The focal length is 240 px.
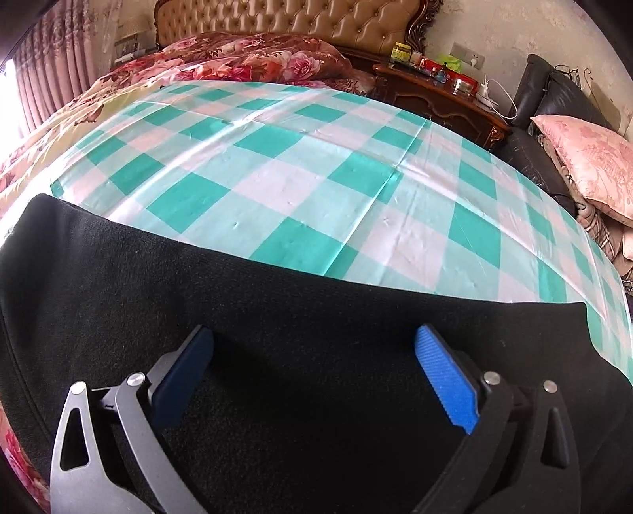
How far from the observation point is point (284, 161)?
8.51 inches

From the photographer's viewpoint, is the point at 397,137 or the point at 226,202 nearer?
the point at 226,202

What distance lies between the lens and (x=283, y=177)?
0.659ft

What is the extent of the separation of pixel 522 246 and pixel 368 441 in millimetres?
235

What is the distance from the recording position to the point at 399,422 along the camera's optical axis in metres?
0.091

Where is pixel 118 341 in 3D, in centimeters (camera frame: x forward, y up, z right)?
(9.7, -4.5, -10.9)

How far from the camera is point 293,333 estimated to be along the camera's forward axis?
0.374ft

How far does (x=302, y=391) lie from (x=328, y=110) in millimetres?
349

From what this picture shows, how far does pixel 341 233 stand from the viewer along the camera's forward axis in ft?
0.551

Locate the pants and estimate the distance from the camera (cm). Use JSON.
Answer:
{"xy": [276, 316], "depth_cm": 11.8}

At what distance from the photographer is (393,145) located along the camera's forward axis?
0.259m

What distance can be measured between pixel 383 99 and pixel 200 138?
32.20 inches

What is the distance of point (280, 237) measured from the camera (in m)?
0.161

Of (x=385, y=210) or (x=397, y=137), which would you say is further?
(x=397, y=137)

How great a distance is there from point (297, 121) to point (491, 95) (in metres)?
1.073

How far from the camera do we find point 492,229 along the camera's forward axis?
0.631 feet

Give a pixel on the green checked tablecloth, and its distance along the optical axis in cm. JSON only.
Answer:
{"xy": [300, 166], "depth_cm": 21.3}

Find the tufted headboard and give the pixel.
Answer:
(300, 19)

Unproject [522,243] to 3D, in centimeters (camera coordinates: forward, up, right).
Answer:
(18.9, 1.8, 21.8)

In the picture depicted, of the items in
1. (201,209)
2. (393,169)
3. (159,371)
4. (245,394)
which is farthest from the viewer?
(393,169)
